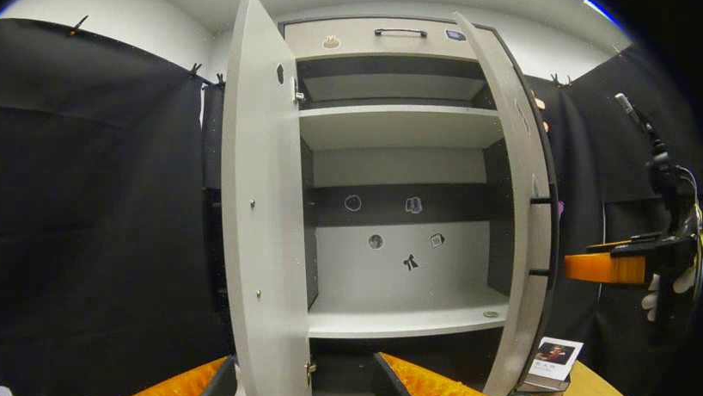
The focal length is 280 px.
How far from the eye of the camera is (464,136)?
637mm

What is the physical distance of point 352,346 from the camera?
0.69 metres

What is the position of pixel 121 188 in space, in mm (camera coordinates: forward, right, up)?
(664, -718, 68)

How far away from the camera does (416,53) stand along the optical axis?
49.5 centimetres

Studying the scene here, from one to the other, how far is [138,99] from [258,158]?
858mm

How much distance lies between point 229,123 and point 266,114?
9.5 centimetres

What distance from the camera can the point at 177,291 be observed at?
0.83 metres

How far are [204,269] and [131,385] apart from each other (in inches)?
25.08

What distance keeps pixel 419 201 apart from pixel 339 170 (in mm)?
234

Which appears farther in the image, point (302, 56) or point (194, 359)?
point (194, 359)

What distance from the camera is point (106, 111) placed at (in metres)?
0.58

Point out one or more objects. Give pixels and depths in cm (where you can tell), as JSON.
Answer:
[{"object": "small picture card", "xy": [553, 356]}, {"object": "cabinet", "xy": [399, 128], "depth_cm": 59.3}]

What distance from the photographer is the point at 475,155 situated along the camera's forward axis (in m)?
0.75

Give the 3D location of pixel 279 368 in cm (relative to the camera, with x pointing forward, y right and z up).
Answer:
(27.1, -8.2, -23.5)

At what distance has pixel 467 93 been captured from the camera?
2.239 ft

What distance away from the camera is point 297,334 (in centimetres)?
37.4

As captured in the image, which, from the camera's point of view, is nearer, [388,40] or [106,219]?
[388,40]

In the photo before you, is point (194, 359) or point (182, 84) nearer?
point (194, 359)
